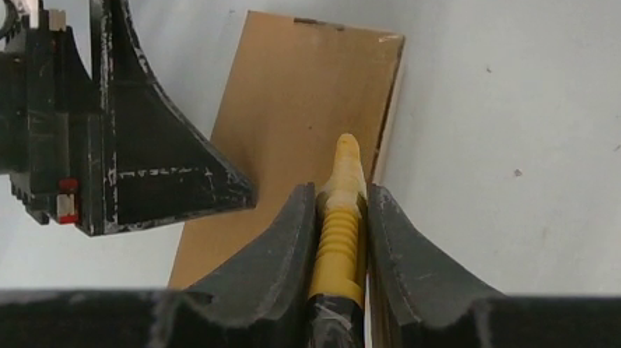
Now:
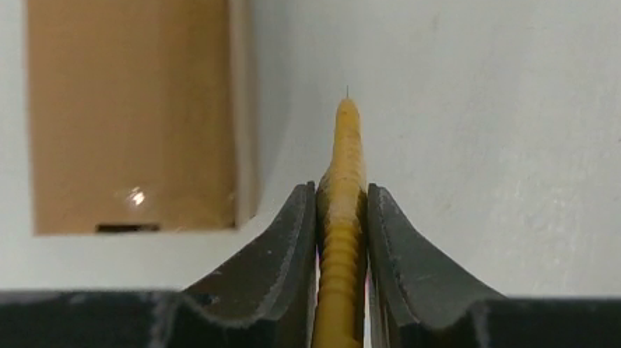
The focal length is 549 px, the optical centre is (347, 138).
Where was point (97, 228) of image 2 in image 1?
hidden
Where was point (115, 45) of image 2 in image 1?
[272, 188]
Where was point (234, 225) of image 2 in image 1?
out of view
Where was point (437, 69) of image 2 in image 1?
[531, 273]
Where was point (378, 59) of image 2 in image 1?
[480, 250]
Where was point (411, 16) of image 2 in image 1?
[518, 220]
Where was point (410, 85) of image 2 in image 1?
[504, 281]
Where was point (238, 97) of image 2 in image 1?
hidden
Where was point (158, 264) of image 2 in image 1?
out of view
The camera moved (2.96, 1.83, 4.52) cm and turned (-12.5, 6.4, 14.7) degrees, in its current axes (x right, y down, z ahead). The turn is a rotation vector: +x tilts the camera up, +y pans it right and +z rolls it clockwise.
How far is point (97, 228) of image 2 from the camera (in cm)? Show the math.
In image 1: hidden, so can't triangulate
Depth by eye ≈ 23.9 cm
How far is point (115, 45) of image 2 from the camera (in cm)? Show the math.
In image 1: (272, 188)
Lens distortion: small
With the camera's turn undone = (272, 188) rotated by (12.5, -6.4, -14.7) degrees = (209, 95)
Parallax in x = 209 - 115 = 94 px
Pixels from centre = 209 - 347 = -138 px
Depth = (focal length · move right - pixels from centre · move ahead) / parallax = (549 · 2.96 - (-138) · 4.52) / 94 = (1625.04 - (-623.76)) / 94 = 2248.8 / 94 = 23.9 cm
